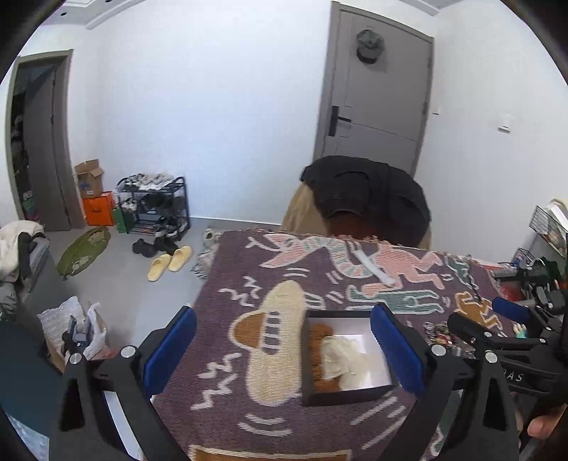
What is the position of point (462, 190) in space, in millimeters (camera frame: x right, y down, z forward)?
(1112, -329, 993)

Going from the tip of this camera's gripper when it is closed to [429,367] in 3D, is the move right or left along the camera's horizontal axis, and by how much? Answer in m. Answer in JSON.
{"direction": "right", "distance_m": 0.055}

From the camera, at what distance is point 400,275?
44.4 centimetres

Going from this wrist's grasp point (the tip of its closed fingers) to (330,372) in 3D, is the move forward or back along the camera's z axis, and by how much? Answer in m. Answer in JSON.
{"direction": "forward", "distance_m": 0.088}

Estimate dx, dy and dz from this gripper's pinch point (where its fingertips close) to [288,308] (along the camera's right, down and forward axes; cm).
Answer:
(0.6, 7.3, 21.5)

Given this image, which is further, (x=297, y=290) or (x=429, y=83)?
(x=429, y=83)

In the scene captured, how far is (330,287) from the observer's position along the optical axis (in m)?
0.396

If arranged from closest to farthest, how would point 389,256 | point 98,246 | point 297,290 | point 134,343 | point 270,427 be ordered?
point 270,427, point 297,290, point 389,256, point 134,343, point 98,246

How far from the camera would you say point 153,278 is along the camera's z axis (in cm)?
129.3

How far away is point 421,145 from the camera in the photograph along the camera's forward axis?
4.660 ft

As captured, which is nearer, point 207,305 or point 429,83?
point 207,305

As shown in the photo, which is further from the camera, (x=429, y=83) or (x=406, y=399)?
(x=429, y=83)

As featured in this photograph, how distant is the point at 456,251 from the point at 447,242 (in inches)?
4.64

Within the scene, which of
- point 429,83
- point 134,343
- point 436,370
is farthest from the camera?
point 429,83

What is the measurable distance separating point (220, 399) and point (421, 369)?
0.242m

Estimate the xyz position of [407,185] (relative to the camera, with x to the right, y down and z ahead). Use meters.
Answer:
(0.430, -0.200, 0.660)

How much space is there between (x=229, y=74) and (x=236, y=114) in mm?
334

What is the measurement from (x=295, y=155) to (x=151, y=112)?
1.281 meters

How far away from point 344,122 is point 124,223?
2084 mm

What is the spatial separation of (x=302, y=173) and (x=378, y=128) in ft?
3.823

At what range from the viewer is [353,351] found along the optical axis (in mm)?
264

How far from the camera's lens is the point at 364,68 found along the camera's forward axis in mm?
1135

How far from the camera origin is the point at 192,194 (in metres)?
1.754

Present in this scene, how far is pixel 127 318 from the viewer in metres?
1.015

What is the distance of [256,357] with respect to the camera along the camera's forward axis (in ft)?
0.868

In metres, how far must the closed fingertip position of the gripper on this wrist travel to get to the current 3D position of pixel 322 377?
0.146

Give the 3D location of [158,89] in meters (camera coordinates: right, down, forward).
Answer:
(-1.015, -1.240, 1.208)
